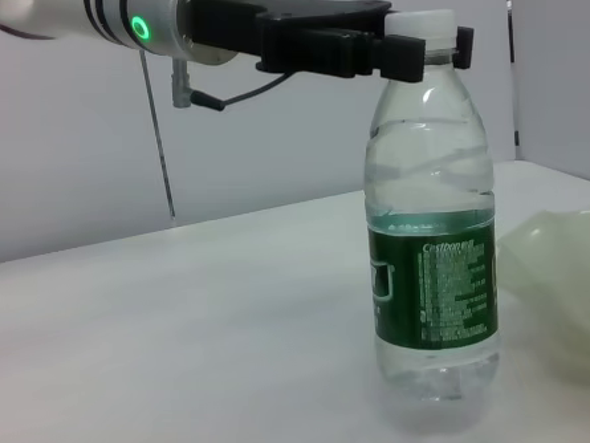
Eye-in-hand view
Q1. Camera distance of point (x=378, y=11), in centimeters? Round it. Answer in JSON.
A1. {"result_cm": 37}

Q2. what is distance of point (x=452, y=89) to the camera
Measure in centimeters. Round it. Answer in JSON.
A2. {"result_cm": 37}

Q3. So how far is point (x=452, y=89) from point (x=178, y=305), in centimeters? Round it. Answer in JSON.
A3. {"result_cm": 34}

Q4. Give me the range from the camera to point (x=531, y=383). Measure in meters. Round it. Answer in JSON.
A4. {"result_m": 0.45}

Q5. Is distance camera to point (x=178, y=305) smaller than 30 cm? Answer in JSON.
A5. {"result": false}

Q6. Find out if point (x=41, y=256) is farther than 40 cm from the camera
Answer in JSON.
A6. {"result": true}

